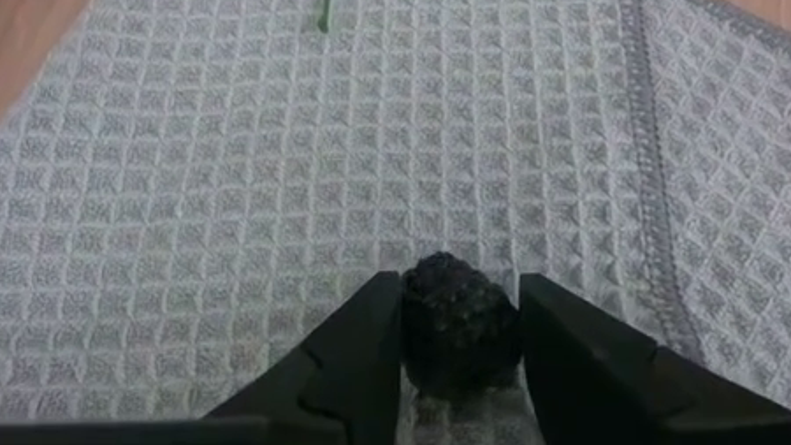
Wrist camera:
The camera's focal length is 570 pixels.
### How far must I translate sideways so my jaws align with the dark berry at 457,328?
0.4 centimeters to the left

